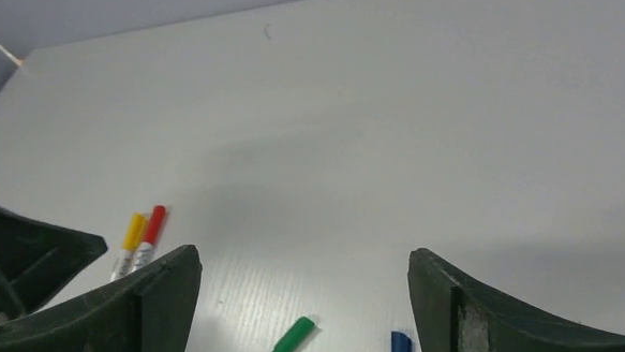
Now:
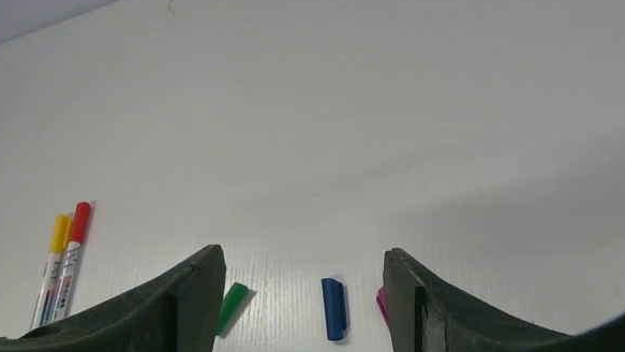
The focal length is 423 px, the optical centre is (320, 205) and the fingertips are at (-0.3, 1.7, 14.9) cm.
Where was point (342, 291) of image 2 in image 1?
[410, 347]
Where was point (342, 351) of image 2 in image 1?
out of view
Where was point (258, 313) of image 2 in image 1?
out of view
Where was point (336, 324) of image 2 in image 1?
out of view
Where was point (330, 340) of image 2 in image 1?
out of view
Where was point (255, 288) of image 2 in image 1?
[321, 325]
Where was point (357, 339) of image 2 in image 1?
out of view
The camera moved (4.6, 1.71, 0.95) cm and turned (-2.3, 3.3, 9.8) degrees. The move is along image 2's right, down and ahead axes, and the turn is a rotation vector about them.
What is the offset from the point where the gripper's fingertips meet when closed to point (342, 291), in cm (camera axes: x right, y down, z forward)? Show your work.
In image 1: (410, 347)
Lens distortion: small
With the camera's turn undone = (410, 347) rotated by (2.3, -3.3, -9.8) degrees = (405, 312)
Parallax in x = 405 − 342 = 63 px
Pixels from centre = 405 − 320 = 85 px
Depth = (focal length × move right − pixels from centre × move ahead) / parallax = (423 × 4.6 − 85 × 0.95) / 63 = (1945.8 − 80.75) / 63 = 1865.05 / 63 = 29.6 cm
Right of the camera = (x − centre x) × depth / focal length = (342 − 320) × 29.6 / 423 = 1.5 cm
Down from the camera = (y − centre y) × depth / focal length = (291 − 205) × 29.6 / 423 = 6.0 cm
From the fingertips = (right, down, depth) − fingertips = (1.5, 6.0, 29.6) − (-0.3, 1.7, 14.9) = (1.8, 4.3, 14.7) cm
Would the fingertips close on that exact spot? no
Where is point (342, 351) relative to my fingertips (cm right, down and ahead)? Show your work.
In image 1: out of view, so can't triangulate
Depth by eye ≈ 27.8 cm
Right of the camera = (x − centre x) × depth / focal length = (342 − 320) × 27.8 / 423 = 1.4 cm
Down from the camera = (y − centre y) × depth / focal length = (351 − 205) × 27.8 / 423 = 9.6 cm
From the fingertips = (right, down, depth) − fingertips = (1.4, 9.6, 27.8) − (-0.3, 1.7, 14.9) = (1.7, 7.9, 12.9) cm
Would the fingertips close on that exact spot? no
